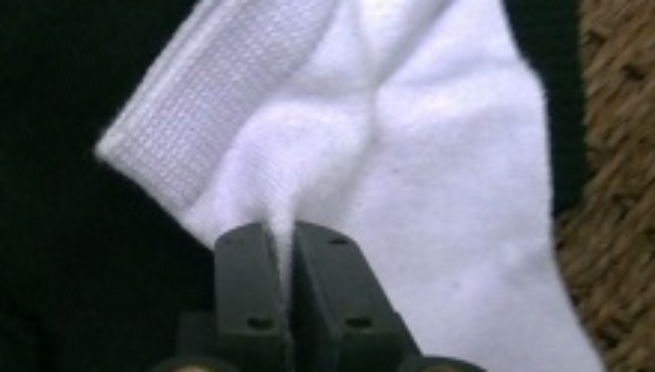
Q: I need the actual distance from point (311, 168) to point (269, 352), not the on-screen one. [centimeters]
A: Straight line: 3.4 cm.
Q: Please tell me the depth of point (99, 46) as seen from the camera. [centimeters]
A: Somewhere near 10.2 cm.
Q: In this picture, how far from the camera is the white sock @ (385, 93) (centimeters)?
A: Estimated at 11.8 cm.
